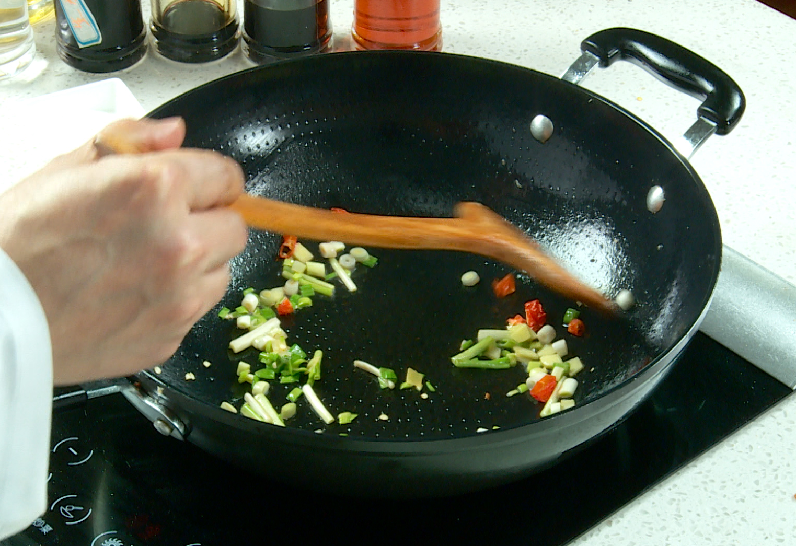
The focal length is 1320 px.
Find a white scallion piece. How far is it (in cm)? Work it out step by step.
Location: (254, 335)
Opposite edges: (231, 348), (278, 320)
Apparent size = √((278 − 231)² + (348 − 320)²) = 55 px
Actual size ≈ 3.0 cm
Distance from the camera = focal length × actual size ÷ apparent size = 1320 × 3.0 ÷ 55 = 72.0 cm
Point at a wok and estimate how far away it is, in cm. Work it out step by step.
Location: (420, 296)
Opposite edges: (138, 406), (740, 115)
Apparent size = √((740 − 138)² + (406 − 115)²) = 669 px
Actual size ≈ 37.1 cm
Distance from the camera = focal length × actual size ÷ apparent size = 1320 × 37.1 ÷ 669 = 73.2 cm
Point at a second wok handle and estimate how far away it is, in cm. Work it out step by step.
Location: (672, 73)
Opposite edges: (589, 36), (742, 115)
Apparent size = √((742 − 589)² + (115 − 36)²) = 172 px
Actual size ≈ 9.3 cm
Distance from the camera = focal length × actual size ÷ apparent size = 1320 × 9.3 ÷ 172 = 71.4 cm
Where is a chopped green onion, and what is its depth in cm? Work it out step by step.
Location: (485, 363)
Opposite edges: (453, 363), (514, 364)
Apparent size = √((514 − 453)² + (364 − 363)²) = 61 px
Actual size ≈ 3.2 cm
Distance from the camera = focal length × actual size ÷ apparent size = 1320 × 3.2 ÷ 61 = 69.2 cm
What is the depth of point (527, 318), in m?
0.72
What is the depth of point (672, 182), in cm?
70.9
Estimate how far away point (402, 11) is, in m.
0.82
